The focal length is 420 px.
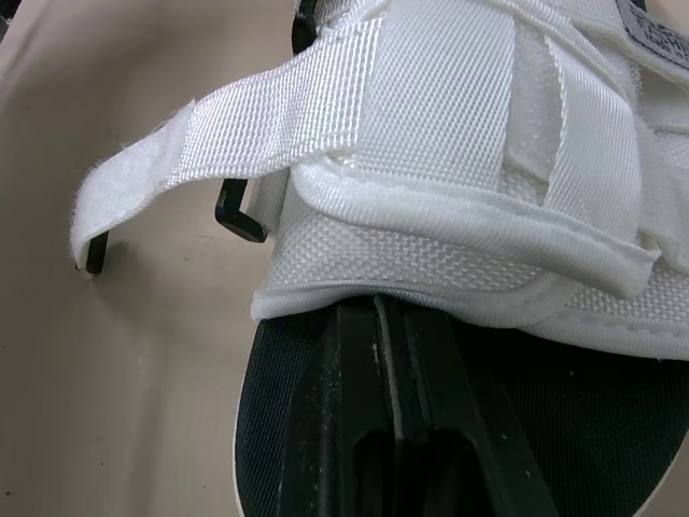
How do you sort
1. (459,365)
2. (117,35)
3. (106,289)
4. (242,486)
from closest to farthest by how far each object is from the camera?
(459,365), (242,486), (106,289), (117,35)

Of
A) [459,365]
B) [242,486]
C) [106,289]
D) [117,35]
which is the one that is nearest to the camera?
[459,365]

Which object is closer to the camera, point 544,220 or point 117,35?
point 544,220

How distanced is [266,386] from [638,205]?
0.268 feet

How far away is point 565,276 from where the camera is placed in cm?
7.0

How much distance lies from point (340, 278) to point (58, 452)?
0.100 meters

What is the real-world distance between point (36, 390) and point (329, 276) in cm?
10.9

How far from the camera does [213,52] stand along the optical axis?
0.662 feet

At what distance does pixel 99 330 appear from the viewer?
13.2cm

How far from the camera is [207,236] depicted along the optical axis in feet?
0.475

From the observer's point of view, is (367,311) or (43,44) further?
(43,44)

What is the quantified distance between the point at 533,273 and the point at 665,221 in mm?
30

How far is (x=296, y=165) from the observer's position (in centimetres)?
7.1

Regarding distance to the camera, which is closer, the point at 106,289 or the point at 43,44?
the point at 106,289

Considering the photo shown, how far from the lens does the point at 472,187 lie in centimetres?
6.5

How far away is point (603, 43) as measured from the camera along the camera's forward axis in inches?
3.56

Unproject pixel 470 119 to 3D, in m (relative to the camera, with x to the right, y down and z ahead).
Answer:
(0.020, -0.021, 0.066)

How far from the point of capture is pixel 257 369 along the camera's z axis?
9.7 centimetres

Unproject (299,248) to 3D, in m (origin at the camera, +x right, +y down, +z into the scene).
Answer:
(-0.008, -0.002, 0.078)

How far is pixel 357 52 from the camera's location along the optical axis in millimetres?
68

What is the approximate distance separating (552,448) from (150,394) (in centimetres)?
10.1

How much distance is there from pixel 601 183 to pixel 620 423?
4.8cm

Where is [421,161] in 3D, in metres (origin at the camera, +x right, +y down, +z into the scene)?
(0.012, -0.015, 0.066)
